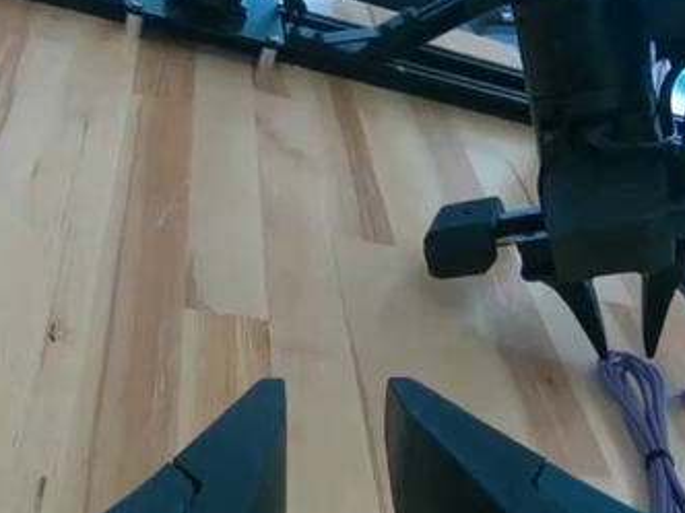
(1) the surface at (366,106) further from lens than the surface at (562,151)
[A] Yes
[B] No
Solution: A
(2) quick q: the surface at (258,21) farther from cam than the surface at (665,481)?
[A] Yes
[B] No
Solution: A
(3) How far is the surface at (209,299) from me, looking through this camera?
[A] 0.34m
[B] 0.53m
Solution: A
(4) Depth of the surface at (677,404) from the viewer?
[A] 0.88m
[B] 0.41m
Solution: B
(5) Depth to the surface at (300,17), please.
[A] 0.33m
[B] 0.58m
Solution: B
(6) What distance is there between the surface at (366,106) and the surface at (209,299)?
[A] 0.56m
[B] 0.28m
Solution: B
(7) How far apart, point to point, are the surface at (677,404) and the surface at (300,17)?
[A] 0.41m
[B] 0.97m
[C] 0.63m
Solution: A
